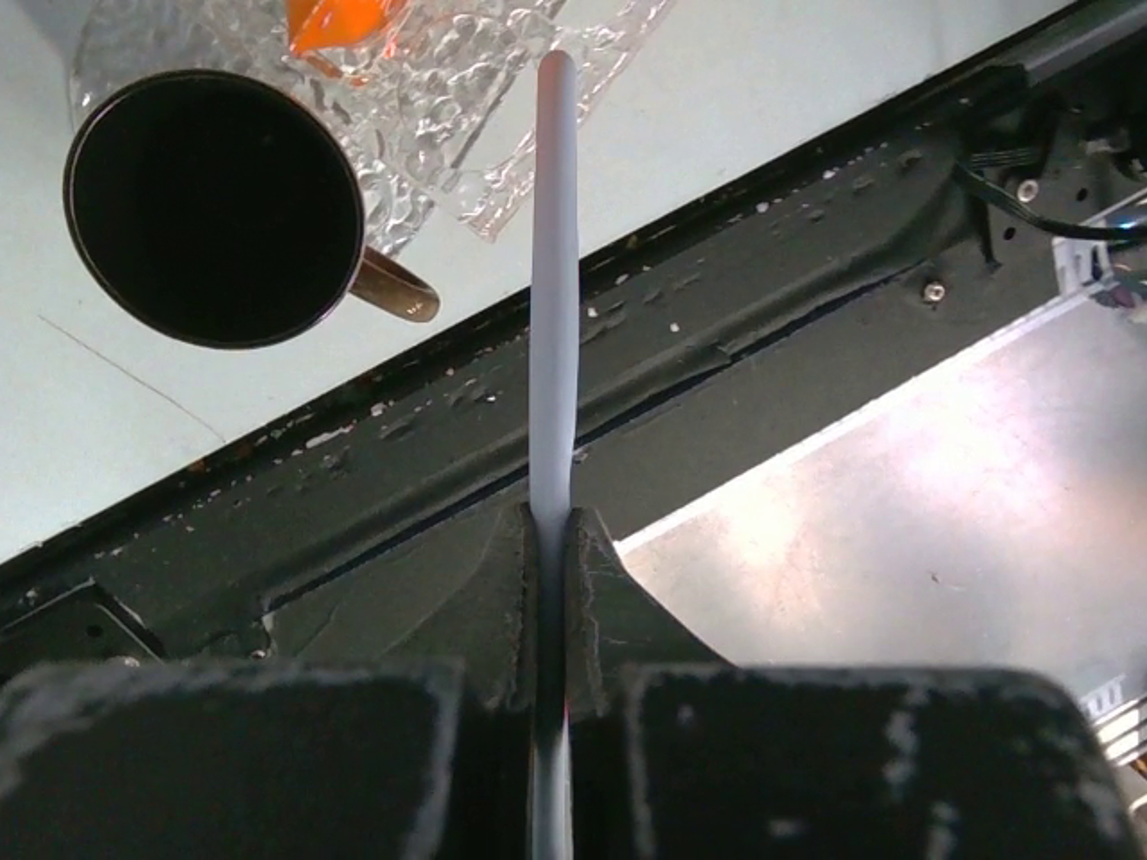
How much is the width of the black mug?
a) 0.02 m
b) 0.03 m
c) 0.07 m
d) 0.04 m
c
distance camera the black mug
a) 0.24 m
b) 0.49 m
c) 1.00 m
a
